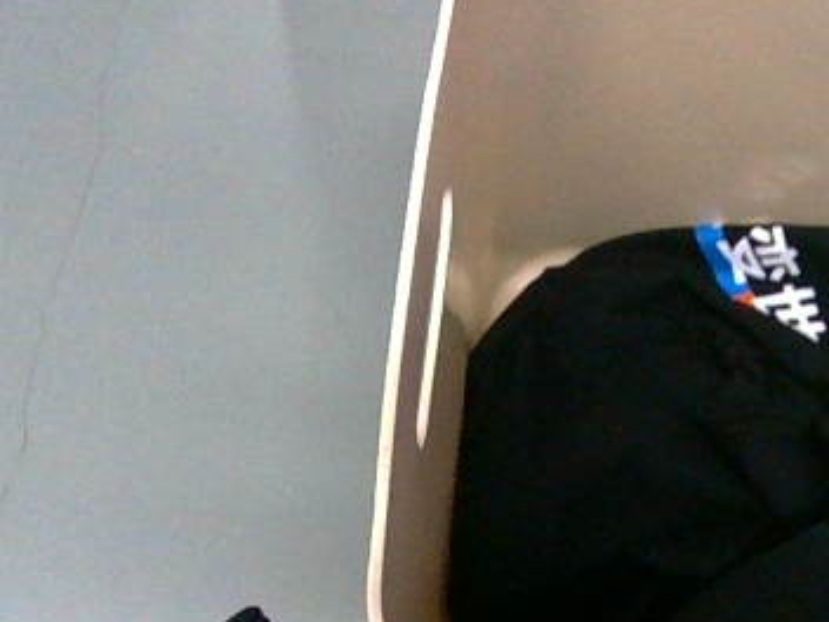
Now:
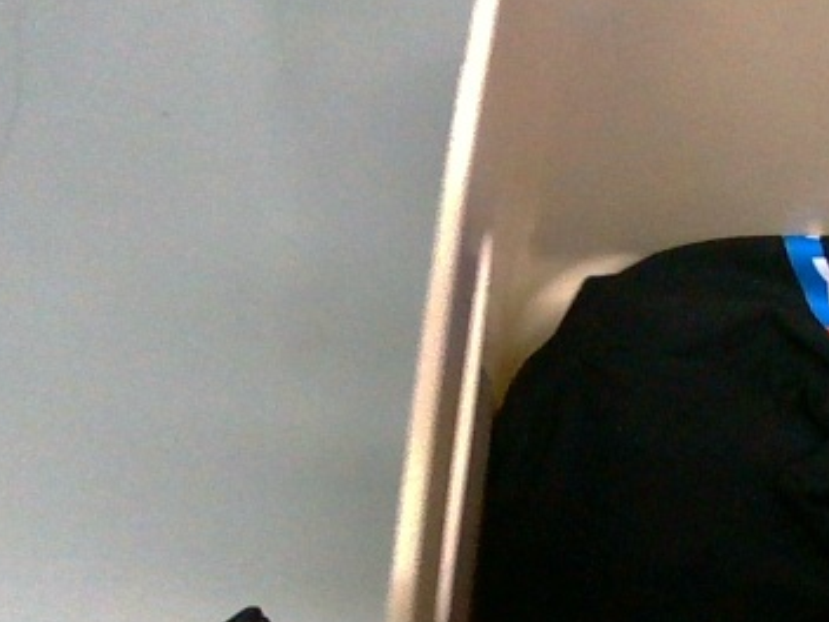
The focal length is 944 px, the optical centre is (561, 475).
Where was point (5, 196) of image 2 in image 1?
[91, 220]
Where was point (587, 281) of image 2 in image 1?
[541, 272]
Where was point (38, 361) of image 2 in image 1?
[117, 344]
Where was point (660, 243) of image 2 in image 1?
[597, 238]
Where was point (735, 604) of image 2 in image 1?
[658, 499]
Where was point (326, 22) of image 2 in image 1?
[339, 82]
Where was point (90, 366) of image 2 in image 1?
[157, 347]
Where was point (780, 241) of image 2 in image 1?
[691, 231]
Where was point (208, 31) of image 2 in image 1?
[247, 92]
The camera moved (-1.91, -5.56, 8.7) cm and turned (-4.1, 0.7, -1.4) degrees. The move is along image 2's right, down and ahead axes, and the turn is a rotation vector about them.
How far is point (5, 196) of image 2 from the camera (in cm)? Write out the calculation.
In image 1: (91, 220)
Lens distortion: small
Corrected for the turn = (91, 220) rotated by (4.1, -0.7, 1.4) degrees = (73, 132)
Parallax in x = 73 - 5 = 68 px
Pixels from centre = 73 - 561 = -488 px
Depth = (focal length × move right - pixels from centre × move ahead) / parallax = (944 × (-1.91) - (-488) × 8.7) / 68 = (-1803.04 - (-4245.6)) / 68 = 2442.56 / 68 = 35.9 cm
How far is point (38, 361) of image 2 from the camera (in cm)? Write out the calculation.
In image 1: (117, 344)
Lens distortion: small
Corrected for the turn = (117, 344) rotated by (4.1, -0.7, 1.4) degrees = (101, 262)
Parallax in y = 262 - 361 = -99 px
Pixels from centre = 262 - 475 = -213 px
Depth = (focal length × move down - pixels from centre × move ahead) / parallax = (944 × (-5.56) - (-213) × 8.7) / (-99) = (-5248.64 - (-1853.1)) / (-99) = -3395.54 / (-99) = 34.3 cm
